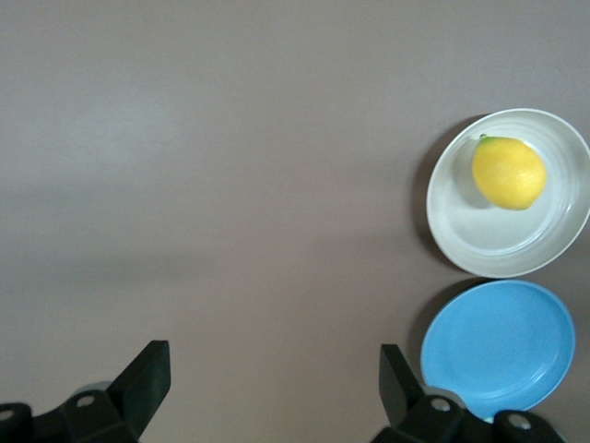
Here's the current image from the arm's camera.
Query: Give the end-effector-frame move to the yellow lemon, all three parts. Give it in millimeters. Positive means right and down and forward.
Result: [+220, -98, +200]
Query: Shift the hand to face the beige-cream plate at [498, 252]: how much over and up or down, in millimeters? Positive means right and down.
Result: [+243, -9]
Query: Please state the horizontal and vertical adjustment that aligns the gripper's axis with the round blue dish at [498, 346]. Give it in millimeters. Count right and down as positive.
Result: [+259, +112]
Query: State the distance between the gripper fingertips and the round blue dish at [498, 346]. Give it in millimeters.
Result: 390
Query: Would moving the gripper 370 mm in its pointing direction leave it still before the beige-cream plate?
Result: No
